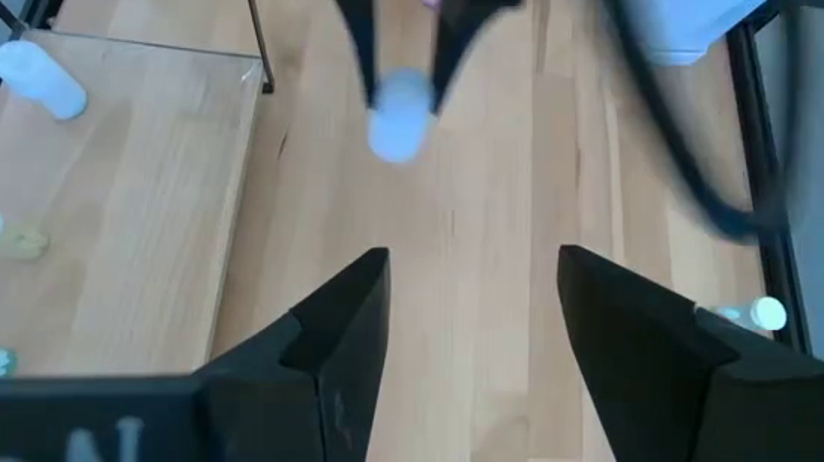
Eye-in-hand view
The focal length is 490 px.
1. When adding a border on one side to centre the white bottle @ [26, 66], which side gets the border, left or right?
left
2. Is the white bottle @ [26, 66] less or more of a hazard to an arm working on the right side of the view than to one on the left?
less
